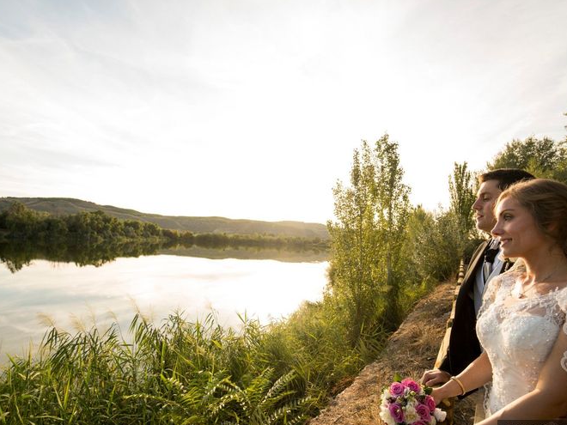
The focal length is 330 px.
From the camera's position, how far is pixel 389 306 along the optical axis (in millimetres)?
7561

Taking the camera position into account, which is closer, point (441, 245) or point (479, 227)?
point (479, 227)

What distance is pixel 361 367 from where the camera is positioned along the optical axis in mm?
5721

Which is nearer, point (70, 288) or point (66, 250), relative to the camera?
point (70, 288)

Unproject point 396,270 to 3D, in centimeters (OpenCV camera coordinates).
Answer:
(289, 150, 873)

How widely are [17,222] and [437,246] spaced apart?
184 ft

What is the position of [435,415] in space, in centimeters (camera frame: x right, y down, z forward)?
(92, 124, 209)

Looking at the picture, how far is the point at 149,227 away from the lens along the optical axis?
72401 millimetres

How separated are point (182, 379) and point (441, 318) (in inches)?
179

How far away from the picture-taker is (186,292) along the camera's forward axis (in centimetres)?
1561

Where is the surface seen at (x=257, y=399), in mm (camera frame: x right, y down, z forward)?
(-376, 2599, 4645)

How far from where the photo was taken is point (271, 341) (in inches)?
258

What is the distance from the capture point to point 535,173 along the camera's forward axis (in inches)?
749

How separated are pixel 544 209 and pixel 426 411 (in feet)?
4.42

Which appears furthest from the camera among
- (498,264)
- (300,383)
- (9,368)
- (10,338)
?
(10,338)

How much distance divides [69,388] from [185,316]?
23.6 feet

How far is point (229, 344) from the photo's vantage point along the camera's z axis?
615cm

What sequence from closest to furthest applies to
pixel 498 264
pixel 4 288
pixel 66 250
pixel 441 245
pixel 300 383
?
pixel 498 264 → pixel 300 383 → pixel 441 245 → pixel 4 288 → pixel 66 250

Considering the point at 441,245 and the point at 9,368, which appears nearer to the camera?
the point at 9,368

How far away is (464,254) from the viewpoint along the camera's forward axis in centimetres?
1107

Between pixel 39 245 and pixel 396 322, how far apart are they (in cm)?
4467

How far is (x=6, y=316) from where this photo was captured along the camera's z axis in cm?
1014

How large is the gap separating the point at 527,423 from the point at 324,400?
413cm
